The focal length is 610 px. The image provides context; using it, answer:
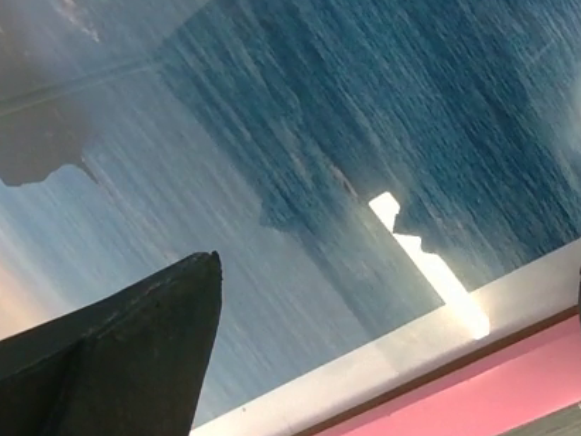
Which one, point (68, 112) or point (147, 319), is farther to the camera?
point (68, 112)

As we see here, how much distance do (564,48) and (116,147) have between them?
0.393 feet

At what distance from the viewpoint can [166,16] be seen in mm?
156

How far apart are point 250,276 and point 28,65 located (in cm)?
8.1

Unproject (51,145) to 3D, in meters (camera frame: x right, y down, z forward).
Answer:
(-0.065, -0.021, 0.185)

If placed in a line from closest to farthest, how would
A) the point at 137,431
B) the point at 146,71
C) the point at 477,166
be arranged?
the point at 137,431 < the point at 477,166 < the point at 146,71

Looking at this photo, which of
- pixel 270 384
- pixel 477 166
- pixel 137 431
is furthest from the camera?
pixel 270 384

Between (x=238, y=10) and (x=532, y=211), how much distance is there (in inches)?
3.38

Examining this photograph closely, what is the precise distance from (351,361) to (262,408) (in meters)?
0.04

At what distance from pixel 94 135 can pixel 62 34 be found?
0.088ft

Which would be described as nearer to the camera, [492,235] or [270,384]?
[492,235]

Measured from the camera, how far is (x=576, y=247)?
141mm

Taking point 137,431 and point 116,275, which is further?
point 116,275

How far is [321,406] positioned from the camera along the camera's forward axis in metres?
0.18

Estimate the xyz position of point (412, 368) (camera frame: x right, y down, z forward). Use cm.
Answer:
(3.4, 4.2, 17.0)

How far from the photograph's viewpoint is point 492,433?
15.9cm

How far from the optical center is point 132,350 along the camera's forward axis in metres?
0.11

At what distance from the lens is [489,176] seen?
0.14 meters

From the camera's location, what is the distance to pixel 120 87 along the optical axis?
0.17m

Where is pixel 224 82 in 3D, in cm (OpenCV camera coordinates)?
(-1.6, -3.4, 15.7)

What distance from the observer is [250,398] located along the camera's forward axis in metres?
0.19

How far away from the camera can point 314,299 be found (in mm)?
173

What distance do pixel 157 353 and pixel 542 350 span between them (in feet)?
0.30
